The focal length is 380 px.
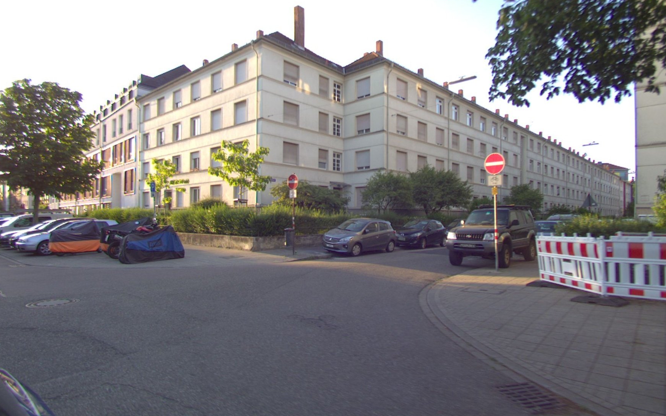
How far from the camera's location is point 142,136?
1600 inches

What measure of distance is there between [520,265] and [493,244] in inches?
43.4

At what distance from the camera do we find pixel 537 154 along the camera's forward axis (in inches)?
2321

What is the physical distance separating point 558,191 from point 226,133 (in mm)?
61199

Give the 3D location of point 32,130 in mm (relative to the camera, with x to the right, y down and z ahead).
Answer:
(-16101, -4027, 20330)

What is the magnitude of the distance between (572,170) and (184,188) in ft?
235

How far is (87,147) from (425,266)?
2151cm

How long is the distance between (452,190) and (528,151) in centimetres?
3443

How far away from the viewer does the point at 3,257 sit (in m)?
16.3

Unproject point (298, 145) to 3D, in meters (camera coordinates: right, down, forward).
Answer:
(-2.67, -4.77, 29.84)

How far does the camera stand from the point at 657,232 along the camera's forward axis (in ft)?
23.7

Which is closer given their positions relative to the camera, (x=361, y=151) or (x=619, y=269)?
(x=619, y=269)

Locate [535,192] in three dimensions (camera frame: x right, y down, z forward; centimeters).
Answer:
(2313, -170, 4365)

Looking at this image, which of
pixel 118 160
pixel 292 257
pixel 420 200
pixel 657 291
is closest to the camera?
pixel 657 291

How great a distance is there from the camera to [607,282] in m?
6.59

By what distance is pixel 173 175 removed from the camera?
35.6 meters

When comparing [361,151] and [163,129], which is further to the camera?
[163,129]

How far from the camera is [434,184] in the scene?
28.2 meters

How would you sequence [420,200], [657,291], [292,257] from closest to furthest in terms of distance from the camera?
[657,291]
[292,257]
[420,200]

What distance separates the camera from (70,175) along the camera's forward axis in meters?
21.0

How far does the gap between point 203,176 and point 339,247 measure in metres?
20.6

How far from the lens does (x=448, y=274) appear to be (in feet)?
34.8

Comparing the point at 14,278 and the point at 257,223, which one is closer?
the point at 14,278
